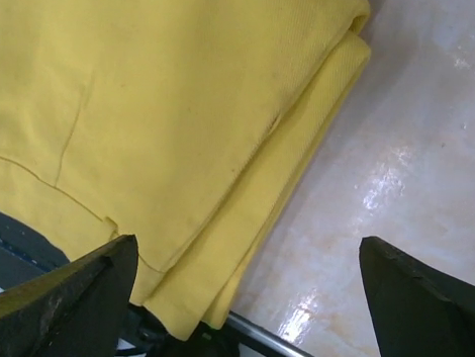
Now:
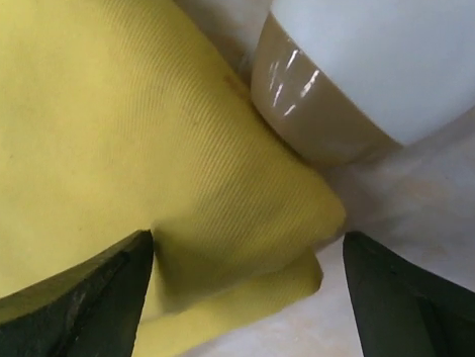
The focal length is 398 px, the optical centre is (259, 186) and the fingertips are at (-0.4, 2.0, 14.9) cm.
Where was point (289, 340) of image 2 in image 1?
[362, 151]
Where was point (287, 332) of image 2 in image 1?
[358, 145]
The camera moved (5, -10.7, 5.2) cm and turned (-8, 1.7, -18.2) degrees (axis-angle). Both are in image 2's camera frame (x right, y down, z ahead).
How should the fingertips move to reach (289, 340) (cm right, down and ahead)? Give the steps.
Match in image 1: (362, 151)
Lens distortion: small
Without the rotation = (362, 151) rotated by (8, -1.7, 18.2) degrees = (366, 128)
Parallax in y = 128 - 340 = -212 px
Pixels from centre = 128 - 186 = -58 px
Depth = (focal length * move down - pixels from centre * move ahead) / parallax = (398 * (-10.7) - (-58) * 5.2) / (-212) = (-4258.6 - (-301.6)) / (-212) = -3957 / (-212) = 18.7 cm
Right of the camera = (x - centre x) * depth / focal length = (289 - 259) * 18.7 / 398 = 1.4 cm
Down from the camera = (y - centre y) * depth / focal length = (340 - 186) * 18.7 / 398 = 7.2 cm
From the fingertips = (right, down, depth) - fingertips = (1.4, 7.2, 18.7) - (-0.4, 2.0, 14.9) = (1.8, 5.2, 3.8) cm
Would closing now pinch that exact spot? no
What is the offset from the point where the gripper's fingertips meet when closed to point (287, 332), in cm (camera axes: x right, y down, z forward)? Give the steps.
Match in image 1: (358, 145)
Lens distortion: small
Without the rotation = (358, 145) rotated by (8, -1.7, 18.2) degrees = (364, 121)
Parallax in y = 121 - 332 = -211 px
Pixels from centre = 121 - 186 = -65 px
Depth = (focal length * move down - pixels from centre * move ahead) / parallax = (398 * (-10.7) - (-65) * 5.2) / (-211) = (-4258.6 - (-338)) / (-211) = -3920.6 / (-211) = 18.6 cm
Right of the camera = (x - centre x) * depth / focal length = (287 - 259) * 18.6 / 398 = 1.3 cm
Down from the camera = (y - centre y) * depth / focal length = (332 - 186) * 18.6 / 398 = 6.8 cm
From the fingertips = (right, down, depth) - fingertips = (1.3, 6.8, 18.6) - (-0.4, 2.0, 14.9) = (1.7, 4.8, 3.7) cm
Would closing now pinch that exact spot? no
